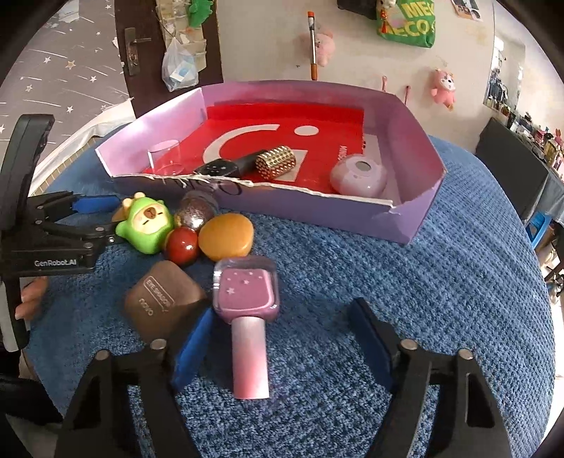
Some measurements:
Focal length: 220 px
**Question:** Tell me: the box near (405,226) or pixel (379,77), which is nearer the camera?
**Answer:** In the comparison between the box near (405,226) and pixel (379,77), the closer to the camera is the box near (405,226).

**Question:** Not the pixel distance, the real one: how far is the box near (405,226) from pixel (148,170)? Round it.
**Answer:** The Euclidean distance from the box near (405,226) to pixel (148,170) measures 28 cm.

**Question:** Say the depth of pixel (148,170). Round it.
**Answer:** Pixel (148,170) appears at a camera distance of 22 cm.

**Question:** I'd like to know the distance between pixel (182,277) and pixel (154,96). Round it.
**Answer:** The estimated distance from pixel (154,96) to pixel (182,277) is 105 cm.

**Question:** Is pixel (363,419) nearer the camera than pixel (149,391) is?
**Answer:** no

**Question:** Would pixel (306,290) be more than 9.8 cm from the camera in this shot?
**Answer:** yes

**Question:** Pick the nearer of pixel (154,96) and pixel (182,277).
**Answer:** Of the two, pixel (154,96) and pixel (182,277), the one nearest the camera is pixel (182,277).

